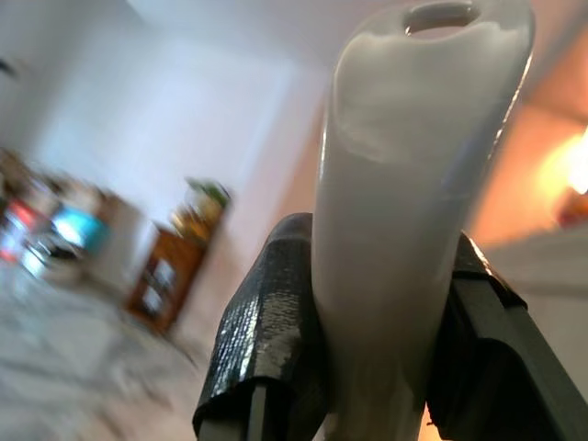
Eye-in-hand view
> The surface at column 432, row 322 is how far from the camera in millimeters?
59 mm.
> The surface at column 453, row 300 is how far from the camera in millimeters?
59 mm.
> The surface at column 313, row 274 is how far from the camera in millimeters?
61 mm.
> The surface at column 428, row 333 is how far from the camera in millimeters?
60 mm.
> The surface at column 311, row 251 is how far from the camera in millimeters?
61 mm.
> The surface at column 427, row 345 is how far from the camera in millimeters?
61 mm.
> What's the distance between the surface at column 311, row 251 and the surface at column 428, row 333 in millimeters?
23 mm.
